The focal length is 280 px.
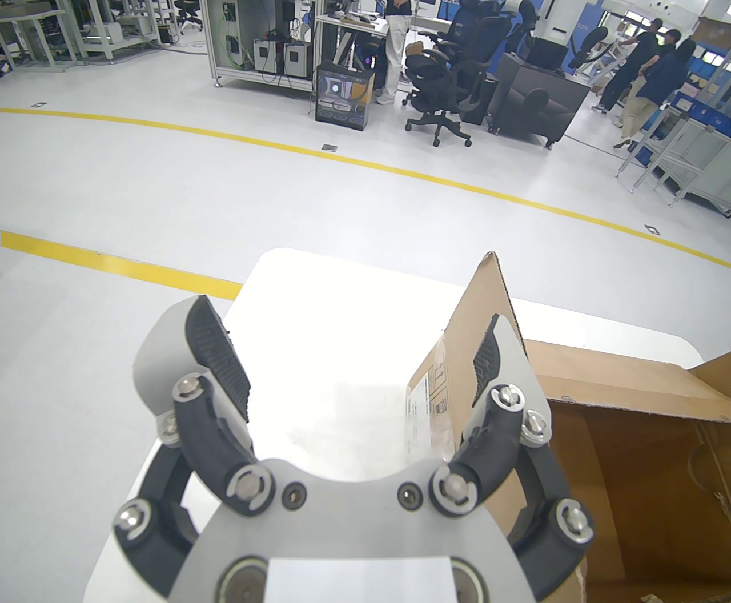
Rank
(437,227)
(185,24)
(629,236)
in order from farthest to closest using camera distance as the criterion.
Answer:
1. (185,24)
2. (629,236)
3. (437,227)

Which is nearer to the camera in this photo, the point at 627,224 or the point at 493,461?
the point at 493,461

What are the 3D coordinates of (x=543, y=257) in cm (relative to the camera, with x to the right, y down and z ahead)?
(121.4, -31.0, 173.8)

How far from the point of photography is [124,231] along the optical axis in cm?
137.7

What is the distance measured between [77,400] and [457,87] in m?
3.175

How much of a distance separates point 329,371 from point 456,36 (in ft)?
13.462

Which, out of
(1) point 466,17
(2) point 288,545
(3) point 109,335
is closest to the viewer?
(2) point 288,545

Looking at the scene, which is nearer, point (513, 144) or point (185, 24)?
point (513, 144)

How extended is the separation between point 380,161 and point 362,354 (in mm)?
2153

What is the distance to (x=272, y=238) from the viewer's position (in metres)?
1.494

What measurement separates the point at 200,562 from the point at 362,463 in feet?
1.082

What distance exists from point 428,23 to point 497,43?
252.7 centimetres

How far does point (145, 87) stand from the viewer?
2.568 metres

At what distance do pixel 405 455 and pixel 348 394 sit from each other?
0.113 metres

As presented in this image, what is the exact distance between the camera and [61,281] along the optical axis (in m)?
1.155

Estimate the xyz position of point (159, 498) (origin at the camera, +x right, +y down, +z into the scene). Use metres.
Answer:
(-0.061, 0.060, 0.079)

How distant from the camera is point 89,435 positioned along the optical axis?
84.5 centimetres

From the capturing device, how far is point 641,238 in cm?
211.1

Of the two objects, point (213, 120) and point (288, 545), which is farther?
point (213, 120)

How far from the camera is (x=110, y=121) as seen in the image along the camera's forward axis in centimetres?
205.8

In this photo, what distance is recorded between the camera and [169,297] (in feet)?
3.905

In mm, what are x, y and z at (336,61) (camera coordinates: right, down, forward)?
(-191, -2213, 2387)

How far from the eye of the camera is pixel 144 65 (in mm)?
2977
